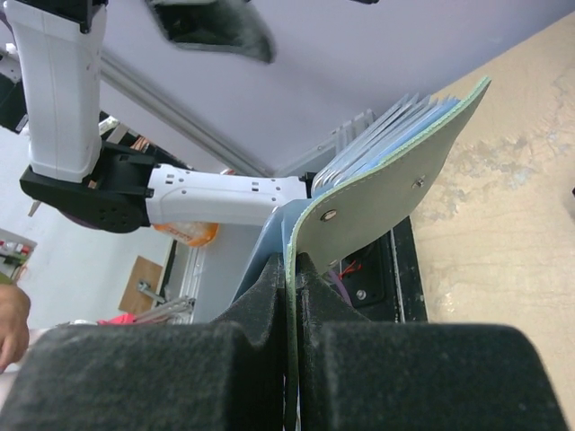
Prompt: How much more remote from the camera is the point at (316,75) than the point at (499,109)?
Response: Depth difference is 5.7 inches.

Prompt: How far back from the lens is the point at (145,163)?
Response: Depth: 17.0 inches.

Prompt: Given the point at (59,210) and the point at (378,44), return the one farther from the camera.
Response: The point at (378,44).

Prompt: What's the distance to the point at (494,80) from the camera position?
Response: It's roughly 20.9 inches from the lens.

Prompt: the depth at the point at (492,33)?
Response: Close to 21.7 inches.

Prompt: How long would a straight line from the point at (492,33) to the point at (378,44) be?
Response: It's about 6.9 inches.

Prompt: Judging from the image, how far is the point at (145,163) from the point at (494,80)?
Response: The distance is about 20.4 inches.

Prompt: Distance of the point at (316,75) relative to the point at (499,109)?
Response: About 12.2 inches, straight-line.

